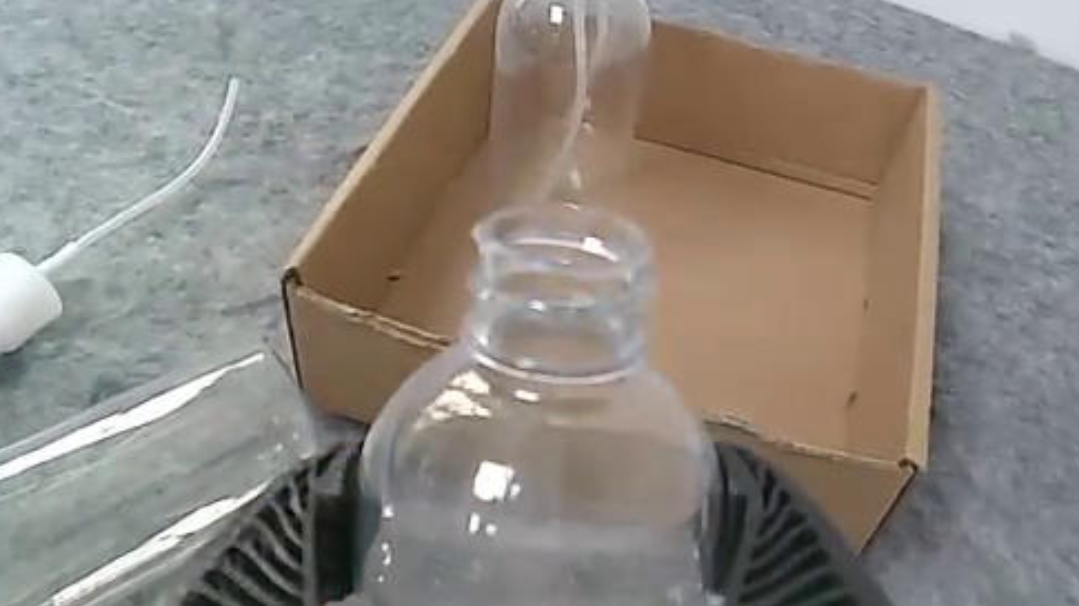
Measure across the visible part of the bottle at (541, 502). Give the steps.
True size ≈ 3.9 cm
Edges: (363, 498), (709, 507)
Size in the image = √((709 − 363)² + (507 − 498)²) = 346 px
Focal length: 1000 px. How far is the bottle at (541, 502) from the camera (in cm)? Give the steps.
Depth = focal length × true size ÷ size in the image = 1000 × 3.9 ÷ 346 = 11.3 cm
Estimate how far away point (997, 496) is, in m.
0.282
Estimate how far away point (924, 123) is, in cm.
31.2
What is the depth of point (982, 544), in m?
0.271
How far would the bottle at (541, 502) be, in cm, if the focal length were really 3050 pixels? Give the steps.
Depth = focal length × true size ÷ size in the image = 3050 × 3.9 ÷ 346 = 34.4 cm
